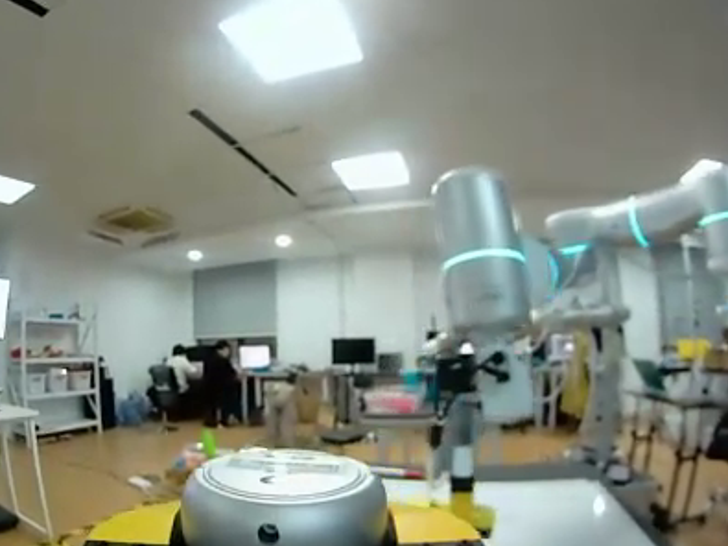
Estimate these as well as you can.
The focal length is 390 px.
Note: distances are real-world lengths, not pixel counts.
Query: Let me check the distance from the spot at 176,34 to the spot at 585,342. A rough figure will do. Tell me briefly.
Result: About 4.6m apart.
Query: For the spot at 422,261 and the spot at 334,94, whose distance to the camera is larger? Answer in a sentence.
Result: It would be the spot at 422,261.
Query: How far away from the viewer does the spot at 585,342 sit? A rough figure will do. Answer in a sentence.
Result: I'd say 3.9m.
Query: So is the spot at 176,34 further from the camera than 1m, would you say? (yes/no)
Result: Yes
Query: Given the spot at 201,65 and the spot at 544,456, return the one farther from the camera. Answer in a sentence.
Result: I think the spot at 544,456.
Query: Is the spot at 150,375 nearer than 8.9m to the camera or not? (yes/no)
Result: Yes
